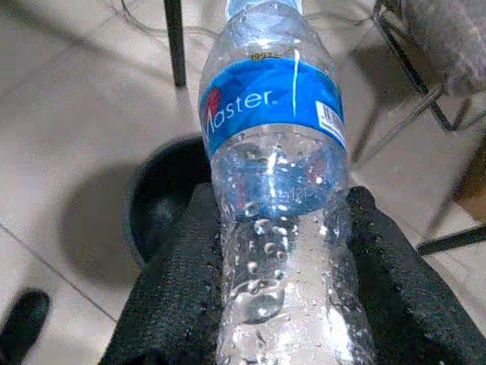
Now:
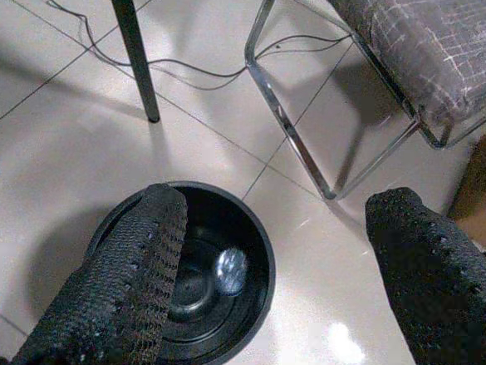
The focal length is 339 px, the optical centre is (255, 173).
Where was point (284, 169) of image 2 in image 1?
hidden
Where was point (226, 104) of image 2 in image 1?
hidden
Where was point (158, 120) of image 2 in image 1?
[184, 84]
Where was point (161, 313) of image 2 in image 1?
on the gripper
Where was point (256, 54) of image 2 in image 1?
hidden
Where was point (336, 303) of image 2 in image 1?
hidden
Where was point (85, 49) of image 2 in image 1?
[115, 11]
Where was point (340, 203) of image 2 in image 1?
[352, 176]
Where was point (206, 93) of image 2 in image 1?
hidden
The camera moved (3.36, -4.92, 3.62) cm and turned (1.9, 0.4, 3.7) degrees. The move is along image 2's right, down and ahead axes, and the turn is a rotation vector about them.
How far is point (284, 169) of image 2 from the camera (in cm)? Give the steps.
Same point in image 1: hidden, so can't triangulate
Estimated depth: about 77.4 cm
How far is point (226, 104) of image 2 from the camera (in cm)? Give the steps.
Same point in image 1: hidden, so can't triangulate
Estimated depth: about 80.6 cm
